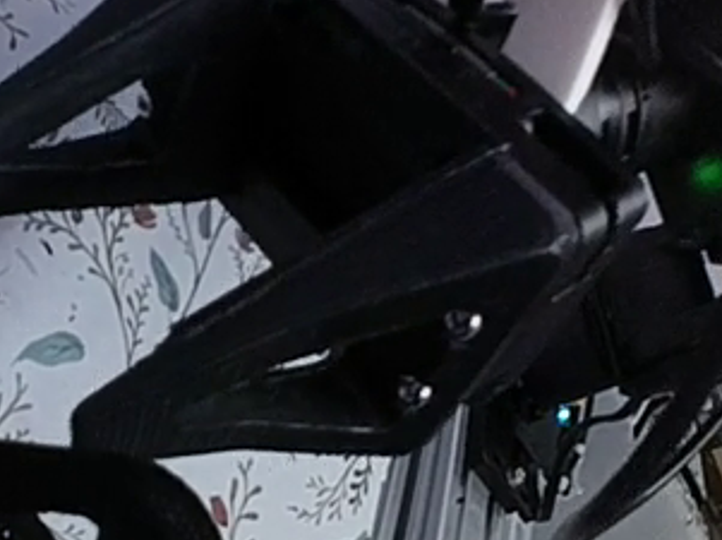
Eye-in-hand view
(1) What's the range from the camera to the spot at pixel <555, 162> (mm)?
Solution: 138
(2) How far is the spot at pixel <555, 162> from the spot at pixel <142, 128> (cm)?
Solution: 8.9
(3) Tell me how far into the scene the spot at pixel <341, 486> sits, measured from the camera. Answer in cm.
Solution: 32.4
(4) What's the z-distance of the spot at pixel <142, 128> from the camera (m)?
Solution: 0.173
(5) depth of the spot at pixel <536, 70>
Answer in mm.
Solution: 167
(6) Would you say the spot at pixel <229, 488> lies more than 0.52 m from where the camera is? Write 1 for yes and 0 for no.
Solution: 0
